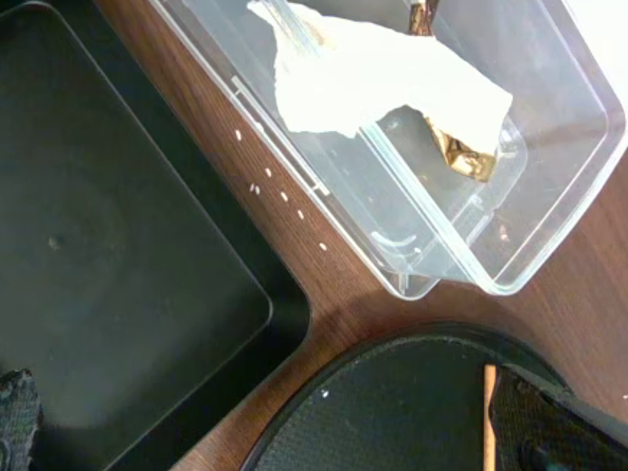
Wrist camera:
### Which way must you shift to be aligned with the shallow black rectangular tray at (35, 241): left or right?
left

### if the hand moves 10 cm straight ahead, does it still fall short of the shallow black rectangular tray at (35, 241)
yep

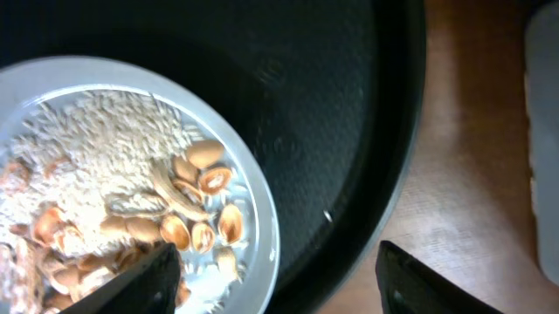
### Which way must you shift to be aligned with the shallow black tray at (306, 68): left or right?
right

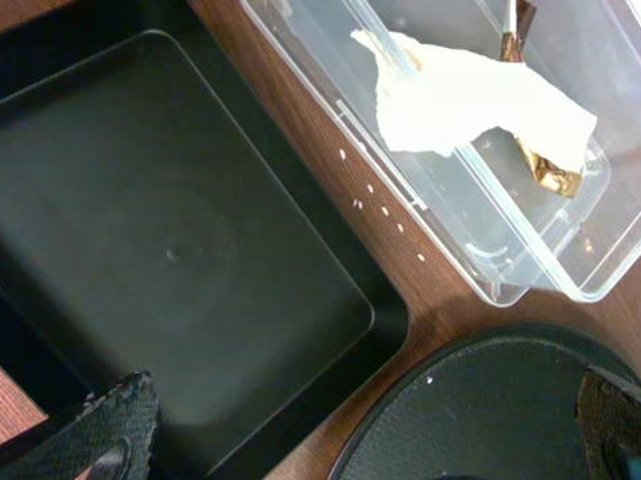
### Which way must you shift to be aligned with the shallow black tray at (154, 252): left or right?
left

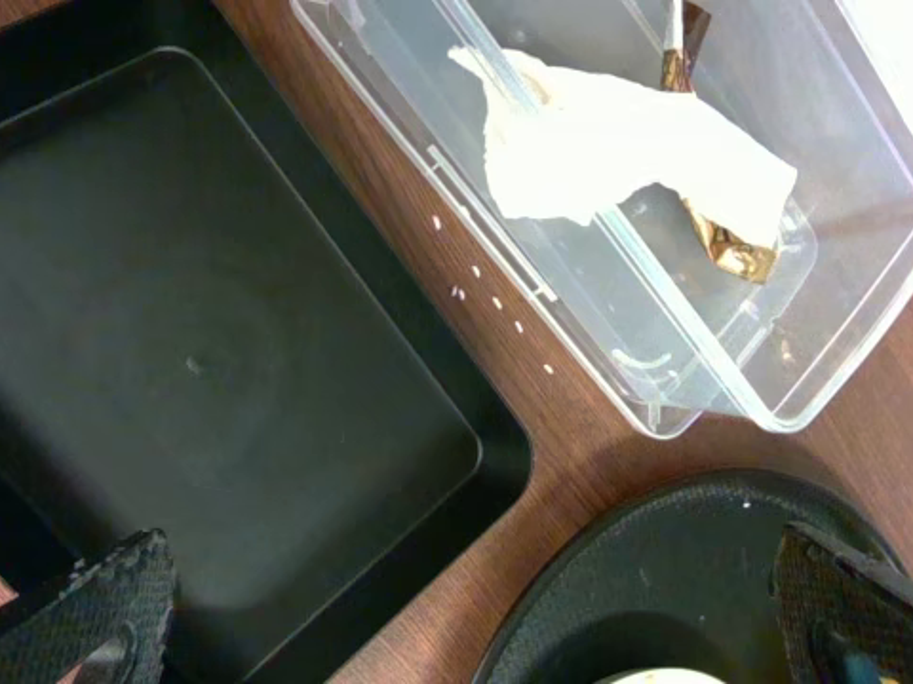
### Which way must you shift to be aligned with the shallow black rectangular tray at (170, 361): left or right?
left

